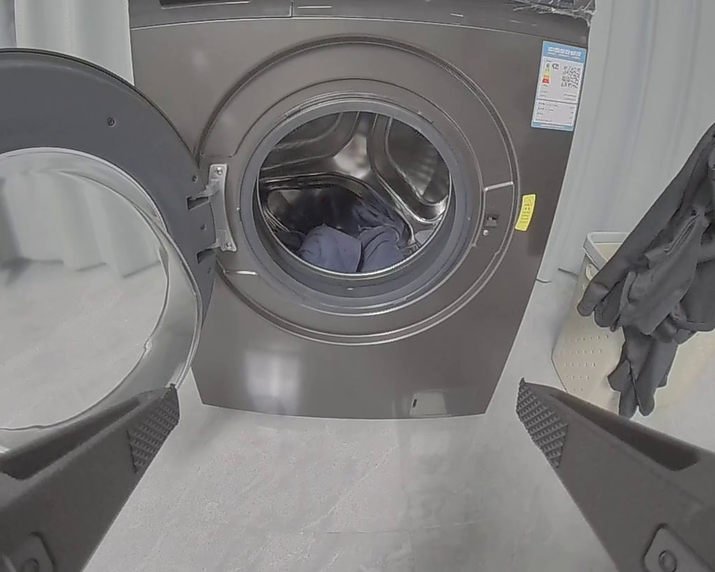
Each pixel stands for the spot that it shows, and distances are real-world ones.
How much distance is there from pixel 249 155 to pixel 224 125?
2.07 inches

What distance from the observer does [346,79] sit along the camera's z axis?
15.00 inches

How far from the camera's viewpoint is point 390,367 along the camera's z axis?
65.0 centimetres

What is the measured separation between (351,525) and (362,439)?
17.6 cm

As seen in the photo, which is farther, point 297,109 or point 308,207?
point 308,207

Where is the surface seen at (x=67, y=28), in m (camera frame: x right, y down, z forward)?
(-0.784, -0.645, 0.626)

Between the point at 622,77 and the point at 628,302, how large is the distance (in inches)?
34.98

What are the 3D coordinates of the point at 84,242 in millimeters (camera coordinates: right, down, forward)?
(-885, -104, 992)

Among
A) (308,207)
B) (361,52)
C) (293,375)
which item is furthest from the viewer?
(308,207)

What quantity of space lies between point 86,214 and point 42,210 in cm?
17.1

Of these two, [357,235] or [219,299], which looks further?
[357,235]

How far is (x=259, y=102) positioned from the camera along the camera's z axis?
0.396m

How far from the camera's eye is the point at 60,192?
867 mm

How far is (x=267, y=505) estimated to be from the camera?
595 millimetres

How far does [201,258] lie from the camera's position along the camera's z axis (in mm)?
455

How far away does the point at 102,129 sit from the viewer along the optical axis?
0.270 meters

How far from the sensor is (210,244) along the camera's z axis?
1.487 feet

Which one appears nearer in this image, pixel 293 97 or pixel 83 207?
pixel 293 97

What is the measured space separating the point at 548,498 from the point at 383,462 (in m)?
0.320

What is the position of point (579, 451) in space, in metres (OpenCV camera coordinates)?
(0.053, 0.042, 0.079)

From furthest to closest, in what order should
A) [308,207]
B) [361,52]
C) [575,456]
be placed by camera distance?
[308,207]
[361,52]
[575,456]

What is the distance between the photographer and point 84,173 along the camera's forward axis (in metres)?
0.272

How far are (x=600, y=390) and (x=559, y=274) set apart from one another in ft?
2.129
